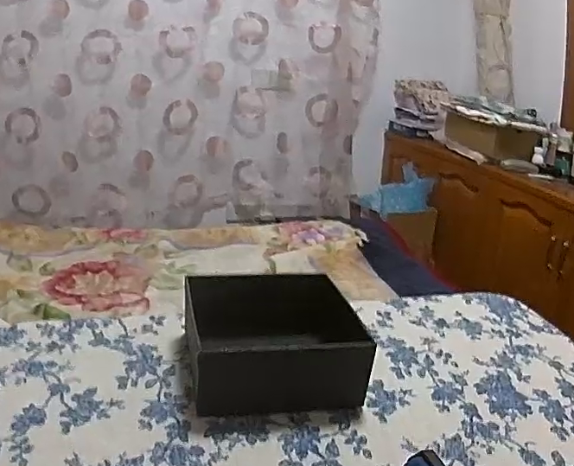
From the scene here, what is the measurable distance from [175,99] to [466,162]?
3.884ft

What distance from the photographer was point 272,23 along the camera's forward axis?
2.16m

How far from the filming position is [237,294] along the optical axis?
0.47 meters

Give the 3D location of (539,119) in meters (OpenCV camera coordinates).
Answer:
(1.088, -0.504, 2.060)

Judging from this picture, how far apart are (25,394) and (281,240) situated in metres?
1.23

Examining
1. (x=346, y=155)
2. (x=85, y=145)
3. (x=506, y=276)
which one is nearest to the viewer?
(x=506, y=276)

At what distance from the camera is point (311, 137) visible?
235.3 cm

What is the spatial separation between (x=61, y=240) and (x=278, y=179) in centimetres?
116.1

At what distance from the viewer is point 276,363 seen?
1.163ft

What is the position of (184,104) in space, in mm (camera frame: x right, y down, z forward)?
(-409, -543, 2149)

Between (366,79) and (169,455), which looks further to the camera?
(366,79)

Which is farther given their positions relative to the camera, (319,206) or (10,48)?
(319,206)

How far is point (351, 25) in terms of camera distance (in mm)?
2260

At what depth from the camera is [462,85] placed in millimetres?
2554

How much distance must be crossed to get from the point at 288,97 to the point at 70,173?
0.98 m

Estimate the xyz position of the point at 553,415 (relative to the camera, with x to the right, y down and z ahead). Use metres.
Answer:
(0.234, 0.143, 0.395)

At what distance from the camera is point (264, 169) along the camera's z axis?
2.34 m

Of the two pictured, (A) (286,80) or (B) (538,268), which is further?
(A) (286,80)

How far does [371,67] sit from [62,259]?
65.14 inches

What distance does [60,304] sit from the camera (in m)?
1.07

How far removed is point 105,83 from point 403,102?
4.392 feet

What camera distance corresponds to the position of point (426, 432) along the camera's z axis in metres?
0.37

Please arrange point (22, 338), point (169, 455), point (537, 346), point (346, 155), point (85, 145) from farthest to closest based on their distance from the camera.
point (346, 155), point (85, 145), point (537, 346), point (22, 338), point (169, 455)
